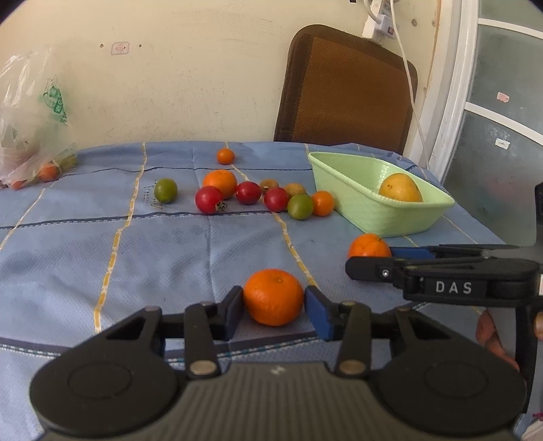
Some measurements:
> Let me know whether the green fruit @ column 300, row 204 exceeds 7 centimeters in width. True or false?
false
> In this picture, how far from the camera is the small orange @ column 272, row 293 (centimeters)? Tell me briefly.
In camera coordinates, the small orange @ column 272, row 293 has a depth of 14.0 centimeters.
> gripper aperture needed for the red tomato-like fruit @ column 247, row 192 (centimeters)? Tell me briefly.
The breadth of the red tomato-like fruit @ column 247, row 192 is about 2.9 centimeters.
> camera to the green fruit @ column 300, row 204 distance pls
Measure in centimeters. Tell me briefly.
The depth of the green fruit @ column 300, row 204 is 27.0 centimeters.
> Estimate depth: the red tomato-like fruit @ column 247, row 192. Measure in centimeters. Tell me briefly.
The red tomato-like fruit @ column 247, row 192 appears at a camera distance of 28.3 centimeters.
